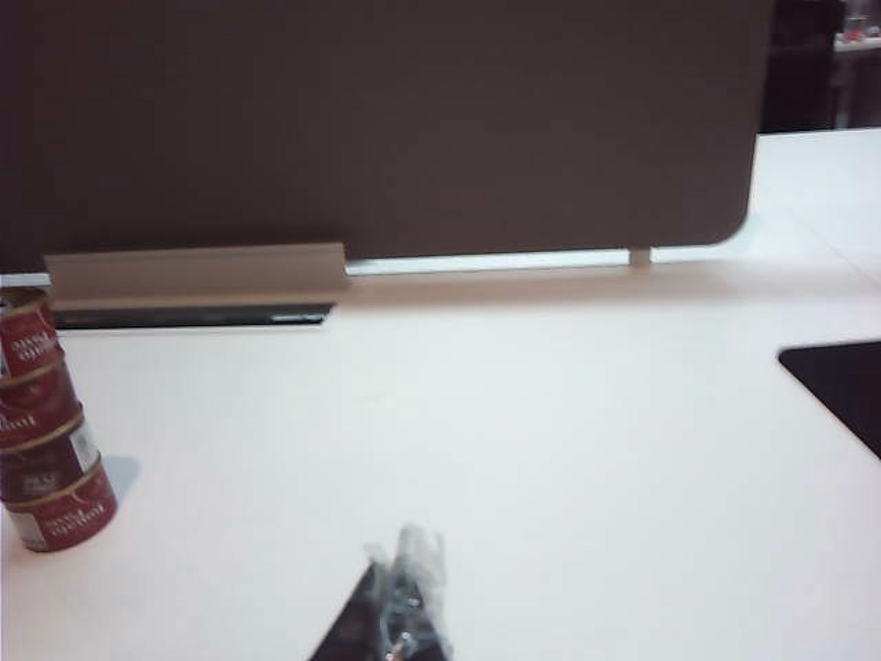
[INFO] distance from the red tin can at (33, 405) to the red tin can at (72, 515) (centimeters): 7.1
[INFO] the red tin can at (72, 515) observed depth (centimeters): 35.8
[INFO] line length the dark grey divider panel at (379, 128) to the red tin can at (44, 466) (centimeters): 44.3
